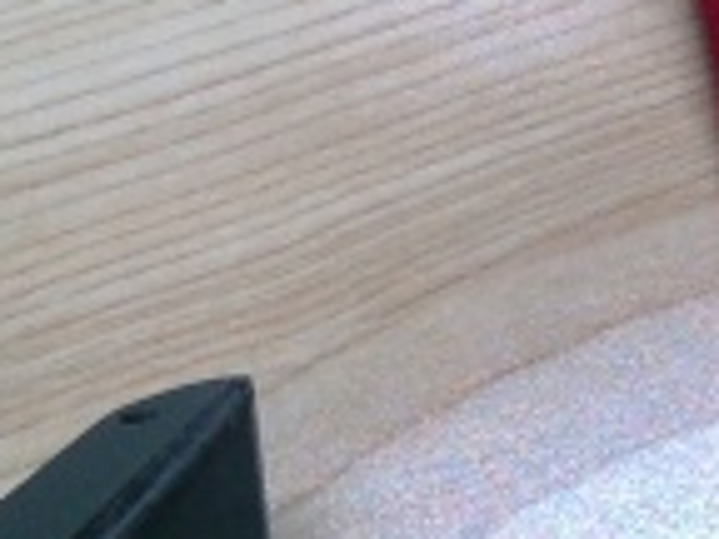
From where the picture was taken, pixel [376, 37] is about 5.5 in away.
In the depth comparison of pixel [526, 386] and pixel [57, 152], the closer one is pixel [526, 386].
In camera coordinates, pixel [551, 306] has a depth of 4.5 in.
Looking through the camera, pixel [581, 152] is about 4.9 in away.
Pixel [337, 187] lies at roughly 5.1 in from the camera.
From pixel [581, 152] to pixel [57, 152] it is 2.4 in.
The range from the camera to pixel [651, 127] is 4.9 in.
